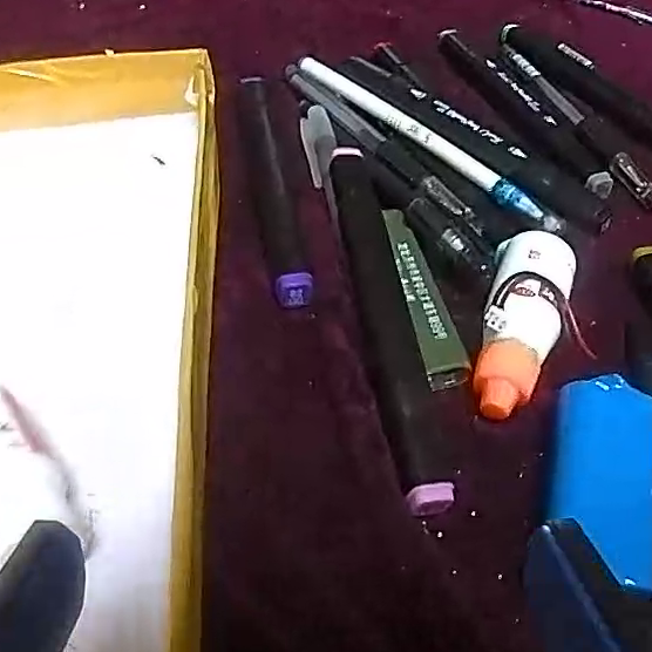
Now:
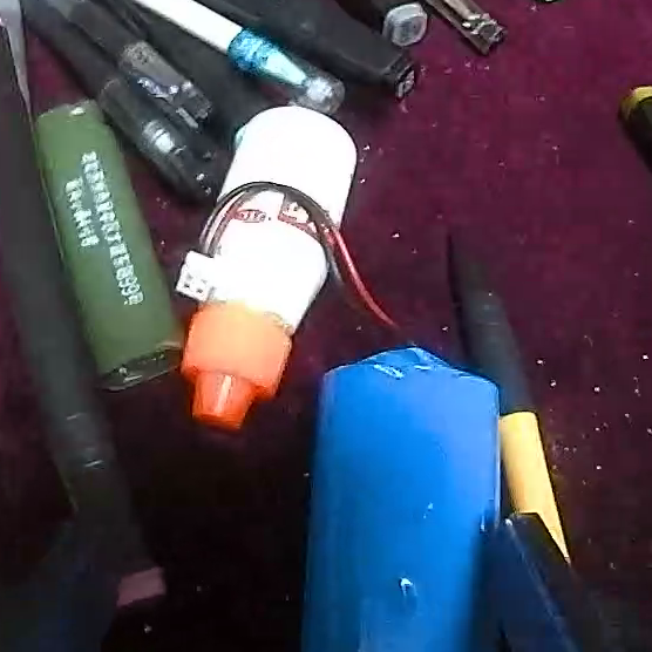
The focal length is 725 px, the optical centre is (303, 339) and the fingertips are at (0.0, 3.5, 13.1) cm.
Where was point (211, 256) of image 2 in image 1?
[502, 309]
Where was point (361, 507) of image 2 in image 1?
[588, 458]
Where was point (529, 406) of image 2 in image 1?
out of view
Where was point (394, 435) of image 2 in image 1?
[608, 419]
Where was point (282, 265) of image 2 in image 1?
[540, 321]
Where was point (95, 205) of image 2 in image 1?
[411, 276]
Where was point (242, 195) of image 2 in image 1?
[516, 279]
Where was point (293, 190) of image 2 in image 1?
[546, 279]
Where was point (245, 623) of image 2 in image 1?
[503, 536]
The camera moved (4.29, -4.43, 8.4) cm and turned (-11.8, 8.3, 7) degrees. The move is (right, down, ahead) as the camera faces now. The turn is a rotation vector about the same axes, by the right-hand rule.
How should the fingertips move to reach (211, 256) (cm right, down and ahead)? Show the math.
In image 1: (502, 309)
Lens distortion: small
With the camera's turn undone = (502, 309) rotated by (11.8, -8.3, -7) degrees = (383, 141)
Disparity in x = 383 - 211 = 172 px
Pixels from centre = 383 - 303 = 80 px
Depth = (focal length · move right - pixels from centre · move ahead) / disparity = (725 · 4.29 - 80 · 8.4) / 172 = (3110.25 - 672) / 172 = 2438.25 / 172 = 14.2 cm
Right of the camera = (x - centre x) · depth / focal length = (211 - 303) · 14.2 / 725 = -1.8 cm
Down from the camera = (y - centre y) · depth / focal length = (256 - 339) · 14.2 / 725 = -1.6 cm
Offset = (right, down, depth) - fingertips = (-1.8, -1.6, 14.2) - (0.0, 3.5, 13.1) = (-1.8, -5.1, 1.1) cm
Between the fingers? no
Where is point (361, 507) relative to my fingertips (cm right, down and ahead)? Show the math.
In image 1: (588, 458)
Lens distortion: noticeable, but triangulation still works here
With the camera's turn undone = (588, 458) rotated by (11.8, -8.3, -7) degrees = (473, 278)
Disparity in y = 278 - 507 = -229 px
Pixels from centre = 278 - 339 = -61 px
Depth = (focal length · move down - pixels from centre · move ahead) / disparity = (725 · (-4.43) - (-61) · 8.4) / (-229) = (-3211.75 - (-512.4)) / (-229) = -2699.35 / (-229) = 11.8 cm
Right of the camera = (x - centre x) · depth / focal length = (361 - 303) · 11.8 / 725 = 0.9 cm
Down from the camera = (y - centre y) · depth / focal length = (507 - 339) · 11.8 / 725 = 2.7 cm
Offset = (right, down, depth) - fingertips = (0.9, 2.7, 11.8) - (0.0, 3.5, 13.1) = (0.9, -0.8, -1.3) cm
Between the fingers? yes
